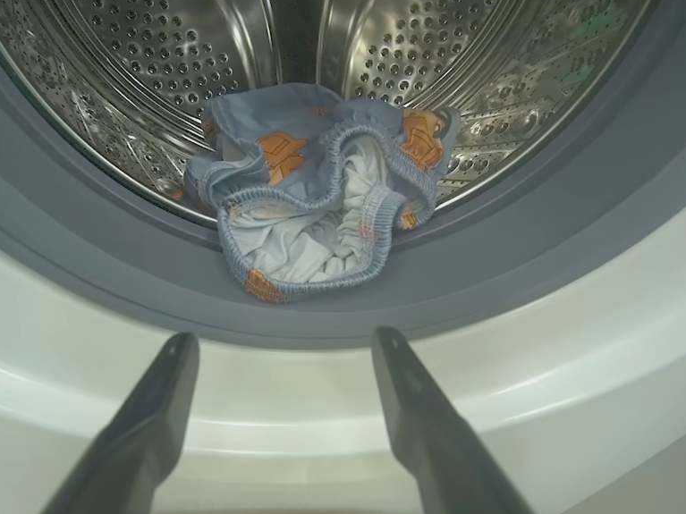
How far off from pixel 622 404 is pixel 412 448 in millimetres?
227

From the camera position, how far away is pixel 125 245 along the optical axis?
0.165m

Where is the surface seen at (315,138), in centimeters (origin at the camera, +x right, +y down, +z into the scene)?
(-1.5, -6.6, 24.2)

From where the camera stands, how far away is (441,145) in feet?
0.774

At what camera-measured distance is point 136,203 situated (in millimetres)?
189

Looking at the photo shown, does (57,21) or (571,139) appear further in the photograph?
(57,21)

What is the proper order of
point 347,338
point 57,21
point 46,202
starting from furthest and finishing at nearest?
1. point 57,21
2. point 347,338
3. point 46,202

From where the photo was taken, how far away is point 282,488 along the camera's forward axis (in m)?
0.263

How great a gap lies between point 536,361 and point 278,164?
169 millimetres

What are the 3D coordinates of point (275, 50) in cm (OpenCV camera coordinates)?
(-6.2, -19.3, 40.5)

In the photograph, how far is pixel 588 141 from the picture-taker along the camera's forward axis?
203 millimetres

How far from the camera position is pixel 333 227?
0.205 m

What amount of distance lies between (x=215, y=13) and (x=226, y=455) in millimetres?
345

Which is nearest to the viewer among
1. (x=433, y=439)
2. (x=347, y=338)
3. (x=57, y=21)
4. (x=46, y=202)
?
(x=433, y=439)

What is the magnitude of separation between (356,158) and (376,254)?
47mm

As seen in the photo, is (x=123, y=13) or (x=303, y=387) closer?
(x=303, y=387)

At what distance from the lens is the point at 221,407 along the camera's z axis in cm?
22.2

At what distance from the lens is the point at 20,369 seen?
0.578 ft

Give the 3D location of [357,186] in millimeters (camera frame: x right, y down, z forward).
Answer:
(7, -33, 207)

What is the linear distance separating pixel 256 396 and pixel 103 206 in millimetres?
119

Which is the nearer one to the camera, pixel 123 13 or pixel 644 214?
pixel 644 214

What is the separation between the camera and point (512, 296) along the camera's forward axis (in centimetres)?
19.8

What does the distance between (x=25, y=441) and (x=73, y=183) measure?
0.126m
